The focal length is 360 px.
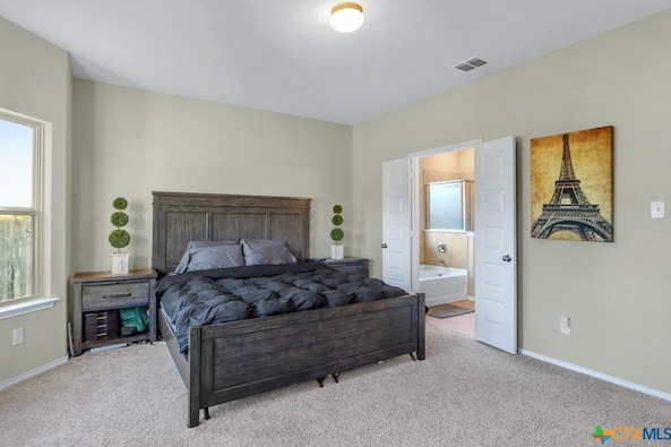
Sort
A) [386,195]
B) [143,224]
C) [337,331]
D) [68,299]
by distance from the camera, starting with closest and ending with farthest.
[337,331], [68,299], [143,224], [386,195]

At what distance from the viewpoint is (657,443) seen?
2.12m

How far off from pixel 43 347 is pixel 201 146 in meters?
2.56

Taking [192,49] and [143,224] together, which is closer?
[192,49]

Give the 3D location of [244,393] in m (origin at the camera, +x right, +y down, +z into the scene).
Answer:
(-0.59, 1.10, 2.37)

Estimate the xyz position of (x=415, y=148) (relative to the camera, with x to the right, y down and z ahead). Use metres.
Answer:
(1.01, -0.94, 4.60)

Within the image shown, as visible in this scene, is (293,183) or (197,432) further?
(293,183)

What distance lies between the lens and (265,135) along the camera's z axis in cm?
486

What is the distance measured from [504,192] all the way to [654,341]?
154 centimetres

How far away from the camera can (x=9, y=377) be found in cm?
265

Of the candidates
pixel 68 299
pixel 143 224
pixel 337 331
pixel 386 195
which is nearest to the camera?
pixel 337 331

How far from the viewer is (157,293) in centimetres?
356

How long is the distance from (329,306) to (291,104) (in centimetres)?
285

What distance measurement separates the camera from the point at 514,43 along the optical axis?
120 inches

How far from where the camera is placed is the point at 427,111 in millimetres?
4418

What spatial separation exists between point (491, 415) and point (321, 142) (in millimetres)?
4050

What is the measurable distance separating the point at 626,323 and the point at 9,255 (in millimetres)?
4762

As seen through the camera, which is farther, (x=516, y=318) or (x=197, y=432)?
(x=516, y=318)

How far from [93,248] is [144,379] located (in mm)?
1730

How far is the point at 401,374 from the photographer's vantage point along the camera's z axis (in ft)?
9.62

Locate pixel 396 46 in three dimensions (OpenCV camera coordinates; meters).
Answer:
(0.51, -1.49, 3.06)

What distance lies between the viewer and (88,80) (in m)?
3.71

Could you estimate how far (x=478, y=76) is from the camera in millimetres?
3737
